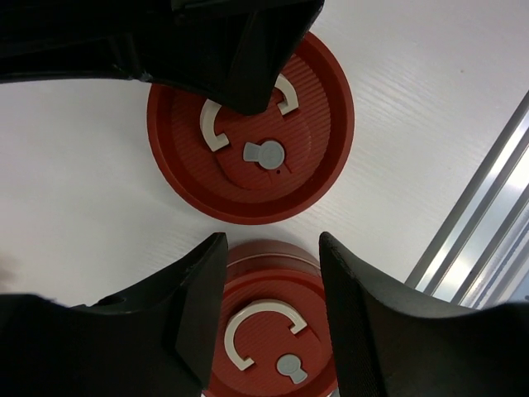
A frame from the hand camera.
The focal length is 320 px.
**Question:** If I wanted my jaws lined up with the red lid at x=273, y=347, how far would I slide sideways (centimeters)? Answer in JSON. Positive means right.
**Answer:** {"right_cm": 0.2}

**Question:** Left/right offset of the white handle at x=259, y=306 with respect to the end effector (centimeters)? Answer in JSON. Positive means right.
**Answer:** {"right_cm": -0.7}

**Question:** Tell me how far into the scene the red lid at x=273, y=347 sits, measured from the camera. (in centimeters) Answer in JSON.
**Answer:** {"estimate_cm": 21.6}

